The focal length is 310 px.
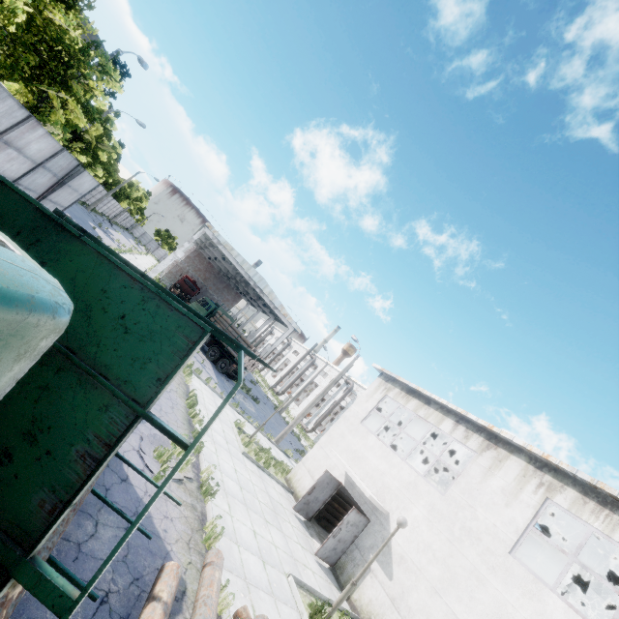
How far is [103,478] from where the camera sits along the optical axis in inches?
234

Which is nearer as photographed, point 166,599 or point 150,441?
point 166,599

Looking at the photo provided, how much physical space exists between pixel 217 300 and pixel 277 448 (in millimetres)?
32903

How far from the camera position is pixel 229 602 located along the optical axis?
5.79 meters

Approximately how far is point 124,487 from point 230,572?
120 inches

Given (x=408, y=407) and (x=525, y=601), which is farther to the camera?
(x=408, y=407)

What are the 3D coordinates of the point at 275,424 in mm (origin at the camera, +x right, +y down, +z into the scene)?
(-3306, 11034, 29797)

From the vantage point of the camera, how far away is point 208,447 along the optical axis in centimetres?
1148

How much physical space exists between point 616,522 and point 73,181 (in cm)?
2149

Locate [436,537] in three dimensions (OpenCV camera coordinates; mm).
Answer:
(4337, 7768, 10555)

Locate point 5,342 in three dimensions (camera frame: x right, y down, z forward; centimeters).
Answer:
(-111, 12, 113)

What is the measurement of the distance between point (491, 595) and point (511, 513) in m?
2.31

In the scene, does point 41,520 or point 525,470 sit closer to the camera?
point 41,520

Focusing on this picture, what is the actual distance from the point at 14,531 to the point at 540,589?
39.2ft

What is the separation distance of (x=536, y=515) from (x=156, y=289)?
1263 centimetres

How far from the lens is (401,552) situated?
10828 millimetres

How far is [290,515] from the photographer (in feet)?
42.8

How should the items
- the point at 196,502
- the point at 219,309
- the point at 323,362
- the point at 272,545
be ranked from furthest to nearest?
the point at 323,362 > the point at 219,309 > the point at 272,545 > the point at 196,502

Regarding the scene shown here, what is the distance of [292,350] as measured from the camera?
69.9 m

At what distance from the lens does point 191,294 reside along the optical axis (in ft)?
146

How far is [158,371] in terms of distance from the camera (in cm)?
202

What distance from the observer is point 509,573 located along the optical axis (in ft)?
29.1

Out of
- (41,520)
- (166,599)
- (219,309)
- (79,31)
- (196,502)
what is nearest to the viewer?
(41,520)
